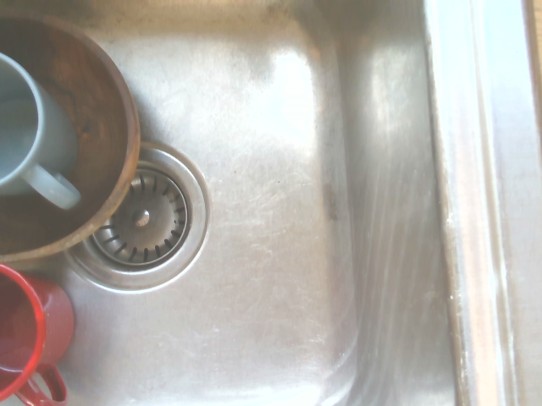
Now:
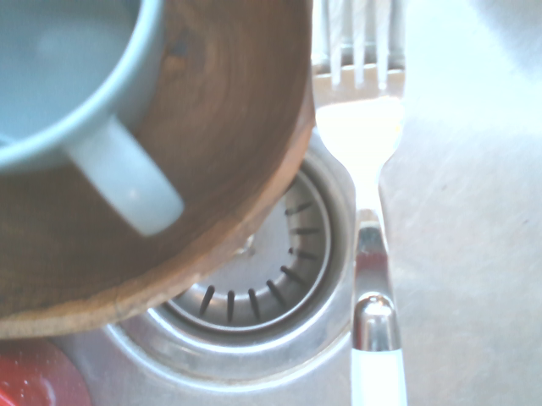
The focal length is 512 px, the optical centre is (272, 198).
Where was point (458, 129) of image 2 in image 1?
[236, 141]
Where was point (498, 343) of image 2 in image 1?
[275, 247]
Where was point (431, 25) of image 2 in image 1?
[213, 92]
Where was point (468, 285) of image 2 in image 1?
[255, 219]
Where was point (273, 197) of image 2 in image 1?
[119, 186]
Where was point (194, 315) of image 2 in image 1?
[117, 256]
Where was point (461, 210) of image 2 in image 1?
[244, 182]
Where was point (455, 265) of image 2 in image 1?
[246, 210]
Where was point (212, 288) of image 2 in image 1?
[124, 241]
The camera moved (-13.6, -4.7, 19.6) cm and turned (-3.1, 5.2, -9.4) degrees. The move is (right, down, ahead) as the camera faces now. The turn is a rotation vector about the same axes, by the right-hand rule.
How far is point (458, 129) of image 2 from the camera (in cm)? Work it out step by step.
In image 1: (236, 141)
Lens distortion: small
Corrected for the turn = (236, 141) rotated by (3.1, -5.2, 9.4) degrees = (201, 103)
Disparity in x = 201 - 458 = -257 px
Pixels from centre = 201 - 272 = -71 px
Depth = (focal length * move right - pixels from centre * move ahead) / disparity = (512 * (-13.6) - (-71) * 19.6) / (-257) = (-6963.2 - (-1391.6)) / (-257) = -5571.6 / (-257) = 21.7 cm
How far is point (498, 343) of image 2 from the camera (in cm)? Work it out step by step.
In image 1: (275, 247)
Lens distortion: small
Corrected for the turn = (275, 247) rotated by (3.1, -5.2, 9.4) degrees = (223, 215)
Disparity in x = 223 - 498 = -275 px
Pixels from centre = 223 - 272 = -49 px
Depth = (focal length * move right - pixels from centre * move ahead) / disparity = (512 * (-13.6) - (-49) * 19.6) / (-275) = (-6963.2 - (-960.4)) / (-275) = -6002.8 / (-275) = 21.8 cm
